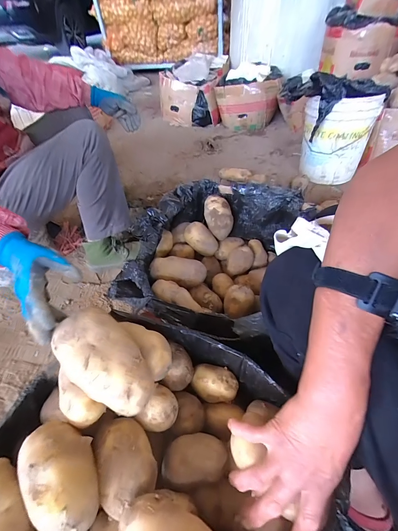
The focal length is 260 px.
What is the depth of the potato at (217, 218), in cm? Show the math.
Opposite edges: (210, 195), (223, 240)
True size ~ 13.5 cm
Size in the image = sqrt((223 - 210)**2 + (240 - 195)**2) = 47 px
Distance = focal length * true size / size in the image = 260 * 13.5 / 47 = 74.7 cm
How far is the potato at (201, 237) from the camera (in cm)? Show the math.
Opposite edges: (187, 226), (215, 254)
True size ~ 11.4 cm
Size in the image = sqrt((215 - 187)**2 + (254 - 226)**2) = 40 px
Distance = focal length * true size / size in the image = 260 * 11.4 / 40 = 74.1 cm
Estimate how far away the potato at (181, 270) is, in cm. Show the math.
Opposite edges: (149, 267), (206, 276)
True size ~ 13.9 cm
Size in the image = sqrt((206 - 149)**2 + (276 - 267)**2) = 58 px
Distance = focal length * true size / size in the image = 260 * 13.9 / 58 = 62.3 cm
